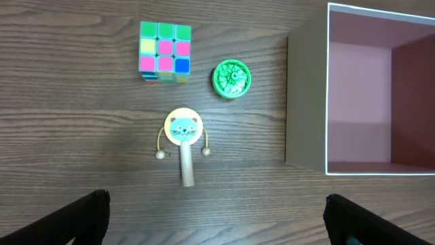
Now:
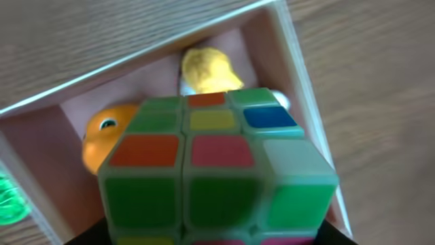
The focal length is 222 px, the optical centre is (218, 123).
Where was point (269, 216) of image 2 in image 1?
moved
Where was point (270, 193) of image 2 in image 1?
moved
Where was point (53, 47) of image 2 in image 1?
[281, 9]
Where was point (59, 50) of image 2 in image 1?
[283, 12]
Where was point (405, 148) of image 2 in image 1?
out of view
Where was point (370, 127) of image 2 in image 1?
out of view
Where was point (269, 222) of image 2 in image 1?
moved
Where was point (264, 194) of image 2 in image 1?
moved
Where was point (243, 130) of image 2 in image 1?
moved
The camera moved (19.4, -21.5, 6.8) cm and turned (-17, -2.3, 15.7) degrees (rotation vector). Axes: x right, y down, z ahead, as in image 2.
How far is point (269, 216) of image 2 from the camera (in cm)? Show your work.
Match in image 1: it moved, so can't triangulate
Estimated depth ≈ 5.6 cm
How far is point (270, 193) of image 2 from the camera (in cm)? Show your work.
Match in image 1: it moved, so can't triangulate
Estimated depth ≈ 5.3 cm
